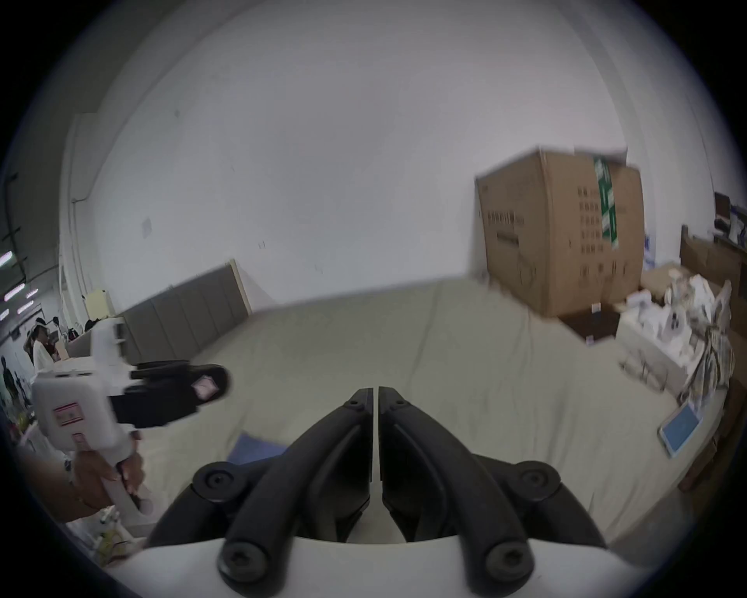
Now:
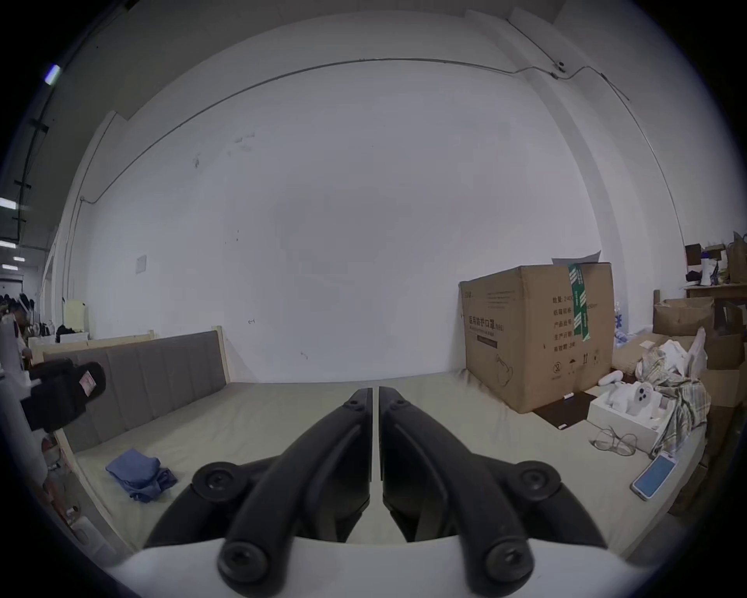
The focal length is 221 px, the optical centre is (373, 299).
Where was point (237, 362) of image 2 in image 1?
[256, 290]
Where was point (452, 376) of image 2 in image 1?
[472, 280]
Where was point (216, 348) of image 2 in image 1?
[232, 282]
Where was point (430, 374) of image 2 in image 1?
[449, 277]
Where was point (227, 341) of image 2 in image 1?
[242, 272]
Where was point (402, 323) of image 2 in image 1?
[416, 224]
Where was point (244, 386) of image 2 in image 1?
[264, 312]
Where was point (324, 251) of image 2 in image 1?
[324, 160]
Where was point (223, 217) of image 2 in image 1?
[215, 155]
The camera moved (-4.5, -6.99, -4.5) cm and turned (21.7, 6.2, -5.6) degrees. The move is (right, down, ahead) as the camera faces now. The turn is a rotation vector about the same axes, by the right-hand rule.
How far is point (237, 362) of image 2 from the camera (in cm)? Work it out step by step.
Match in image 1: (256, 290)
Lens distortion: too large to triangulate
Depth ≈ 123.1 cm
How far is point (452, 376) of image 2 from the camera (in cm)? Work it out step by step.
Match in image 1: (472, 280)
Lens distortion: small
Corrected for the turn = (472, 280) rotated by (-21.7, -6.2, 5.6) degrees = (445, 374)
Disparity in x = 445 - 452 = -7 px, too small to triangulate
Depth ≈ 106.0 cm
